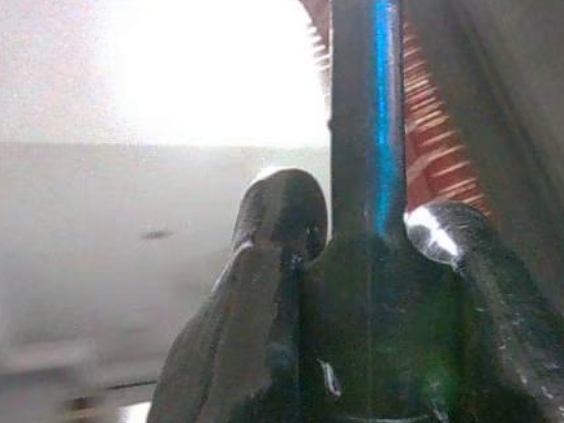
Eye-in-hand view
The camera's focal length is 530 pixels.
Relative to the camera, the surface at (272, 251) sits at a depth of 0.08 m.
Looking through the camera, the surface at (482, 231) is about 0.08 m away.
Relative to the camera, the surface at (259, 279) sits at a depth of 0.07 m.
As the crow flies, the surface at (272, 251) to the surface at (444, 410) is 0.03 m.
The depth of the surface at (347, 277) is 0.07 m.
